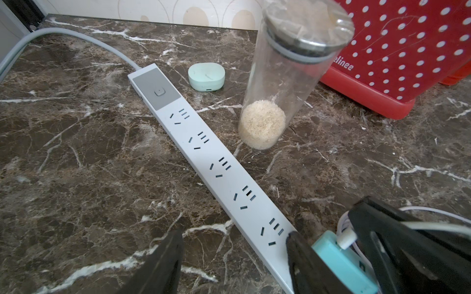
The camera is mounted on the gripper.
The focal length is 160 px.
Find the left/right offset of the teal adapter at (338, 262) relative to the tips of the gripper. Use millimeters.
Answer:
80 millimeters right.
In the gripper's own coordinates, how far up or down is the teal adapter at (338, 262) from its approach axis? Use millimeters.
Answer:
43 millimeters down.
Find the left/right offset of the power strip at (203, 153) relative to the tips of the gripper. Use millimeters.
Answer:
36 millimeters left.
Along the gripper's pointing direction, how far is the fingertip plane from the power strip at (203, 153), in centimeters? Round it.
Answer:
About 11 centimeters.
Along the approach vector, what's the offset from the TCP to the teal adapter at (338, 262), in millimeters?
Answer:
About 12 millimeters.
